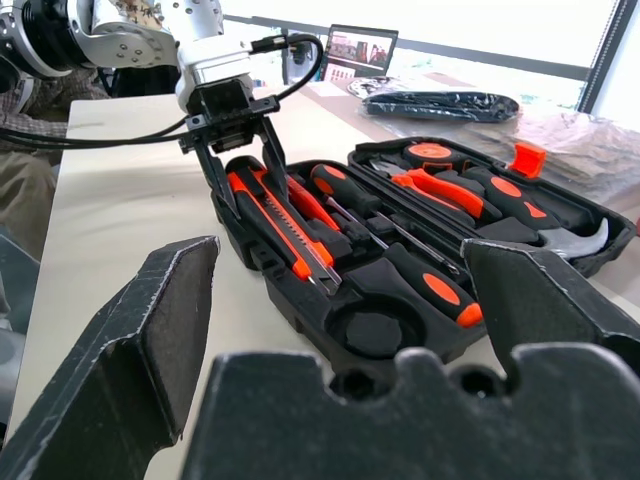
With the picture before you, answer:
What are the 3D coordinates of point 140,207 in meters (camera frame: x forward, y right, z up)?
(0.372, -0.165, 0.029)

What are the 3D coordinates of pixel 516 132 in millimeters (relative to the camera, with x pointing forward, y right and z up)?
(516, 264, 139)

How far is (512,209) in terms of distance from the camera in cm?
33.0

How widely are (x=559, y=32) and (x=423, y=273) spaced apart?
918 mm

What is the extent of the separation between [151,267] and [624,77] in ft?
3.369

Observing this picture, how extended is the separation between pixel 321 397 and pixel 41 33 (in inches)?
15.02

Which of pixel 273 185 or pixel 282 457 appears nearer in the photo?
pixel 282 457

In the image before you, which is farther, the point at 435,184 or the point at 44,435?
the point at 435,184

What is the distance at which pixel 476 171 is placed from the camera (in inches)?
15.41

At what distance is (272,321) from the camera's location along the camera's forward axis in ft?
0.838

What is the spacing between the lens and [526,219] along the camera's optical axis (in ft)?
1.043

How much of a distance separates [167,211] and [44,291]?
0.123m

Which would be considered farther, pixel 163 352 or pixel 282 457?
pixel 163 352

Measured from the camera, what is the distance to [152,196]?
0.391m

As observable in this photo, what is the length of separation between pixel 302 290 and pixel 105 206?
9.40 inches

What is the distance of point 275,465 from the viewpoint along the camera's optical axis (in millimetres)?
40

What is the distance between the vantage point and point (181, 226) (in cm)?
34.4

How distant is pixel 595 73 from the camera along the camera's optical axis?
824 millimetres

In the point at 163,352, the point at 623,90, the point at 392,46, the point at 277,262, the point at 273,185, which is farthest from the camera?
the point at 392,46

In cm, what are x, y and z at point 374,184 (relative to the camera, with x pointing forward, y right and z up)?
(36.0, 5.4, 4.9)

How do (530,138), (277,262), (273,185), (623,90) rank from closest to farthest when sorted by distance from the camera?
(277,262) < (273,185) < (530,138) < (623,90)

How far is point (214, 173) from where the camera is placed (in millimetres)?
305

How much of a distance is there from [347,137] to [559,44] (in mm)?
672
